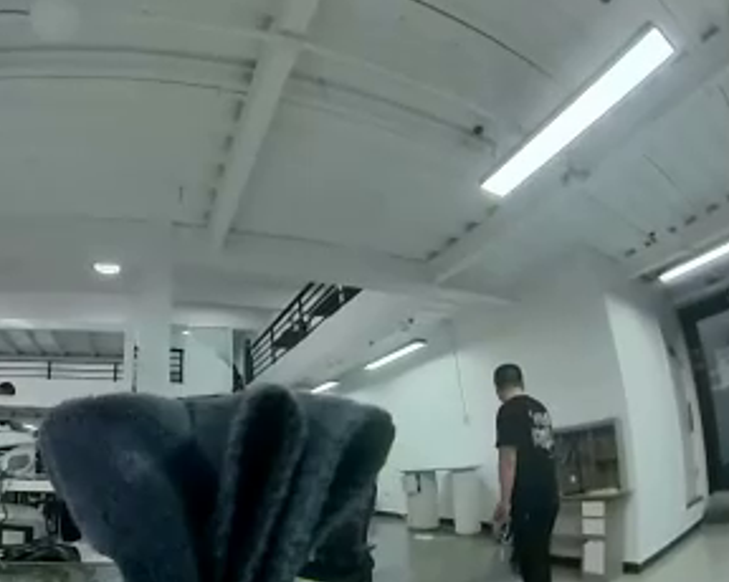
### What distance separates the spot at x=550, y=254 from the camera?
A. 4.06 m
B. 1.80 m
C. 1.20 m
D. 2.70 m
A.

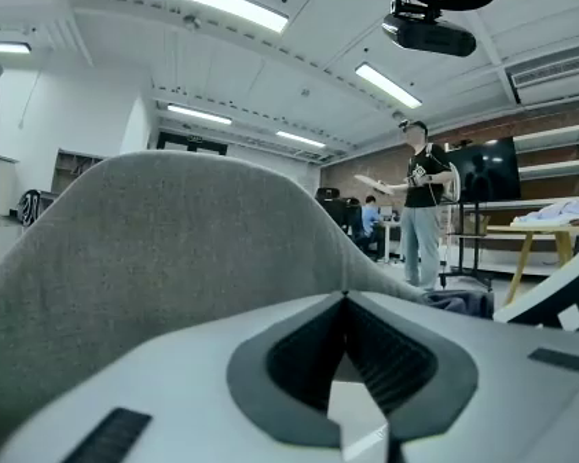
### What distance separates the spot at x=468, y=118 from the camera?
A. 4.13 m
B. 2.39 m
B.

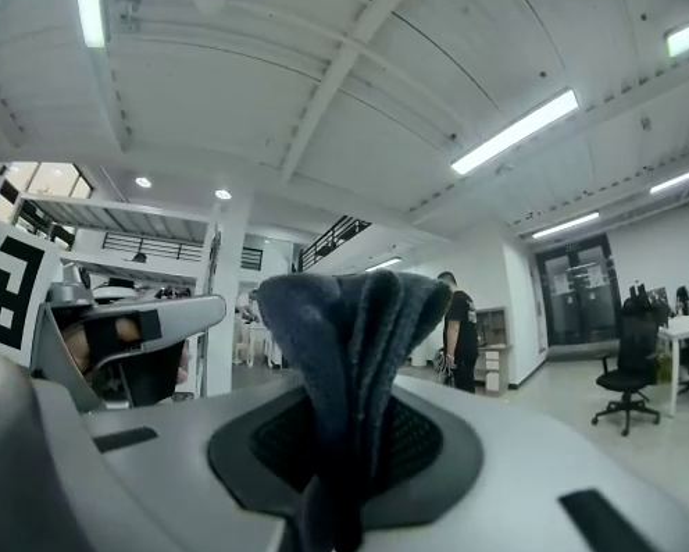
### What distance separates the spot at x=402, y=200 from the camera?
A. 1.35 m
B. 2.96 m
B.

